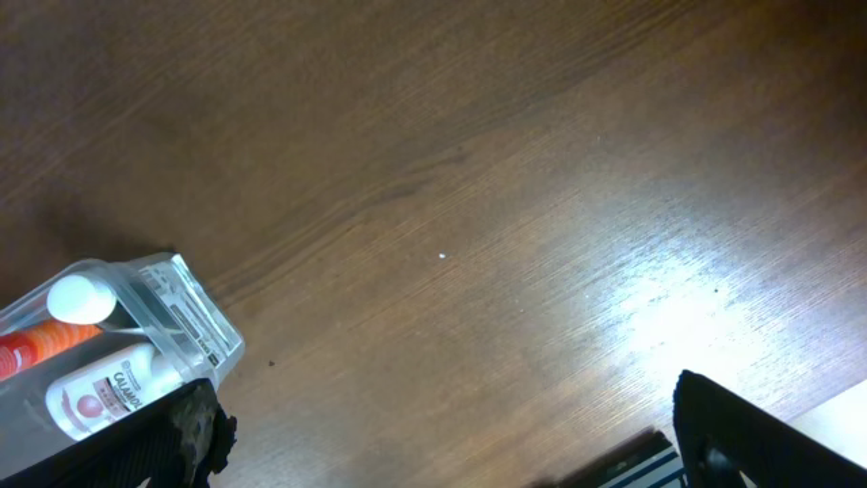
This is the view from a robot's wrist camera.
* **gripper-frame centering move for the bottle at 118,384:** 25.8 cm left, 18.4 cm down
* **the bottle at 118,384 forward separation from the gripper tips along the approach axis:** 20.4 cm
